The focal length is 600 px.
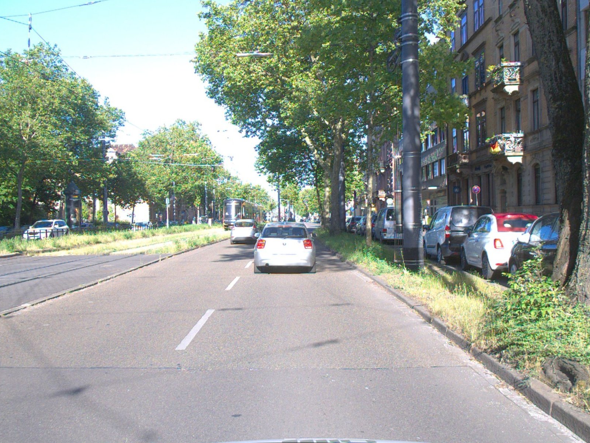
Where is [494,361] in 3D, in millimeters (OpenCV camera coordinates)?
(2110, 1411, 6300)

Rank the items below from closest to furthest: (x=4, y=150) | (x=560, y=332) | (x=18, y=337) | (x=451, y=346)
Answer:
(x=560, y=332) → (x=451, y=346) → (x=18, y=337) → (x=4, y=150)

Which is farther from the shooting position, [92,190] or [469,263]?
[92,190]

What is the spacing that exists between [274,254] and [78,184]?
53.3 m

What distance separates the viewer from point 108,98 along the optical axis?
62975 millimetres

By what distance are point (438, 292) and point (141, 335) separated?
19.3 feet

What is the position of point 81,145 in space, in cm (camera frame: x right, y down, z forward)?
(-2239, -760, 6244)

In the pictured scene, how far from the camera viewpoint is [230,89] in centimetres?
3537

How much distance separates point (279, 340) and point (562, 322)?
11.1ft

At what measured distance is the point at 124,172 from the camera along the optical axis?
244 feet

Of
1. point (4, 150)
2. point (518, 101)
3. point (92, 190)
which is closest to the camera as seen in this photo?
point (518, 101)

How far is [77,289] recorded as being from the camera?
1310 cm

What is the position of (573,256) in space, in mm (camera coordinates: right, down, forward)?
(2973, 356, 6332)

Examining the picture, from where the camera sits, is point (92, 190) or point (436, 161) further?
point (92, 190)

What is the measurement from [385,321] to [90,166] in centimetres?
5807

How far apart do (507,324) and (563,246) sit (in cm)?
102

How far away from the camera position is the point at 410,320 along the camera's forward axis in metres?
9.16

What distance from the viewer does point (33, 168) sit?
60.0 meters

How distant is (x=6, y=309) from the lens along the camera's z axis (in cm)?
1034

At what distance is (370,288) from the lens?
42.4 ft

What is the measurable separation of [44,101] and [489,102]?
37608 mm

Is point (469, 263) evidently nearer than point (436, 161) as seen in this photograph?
Yes

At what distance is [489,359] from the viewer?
6.40 m
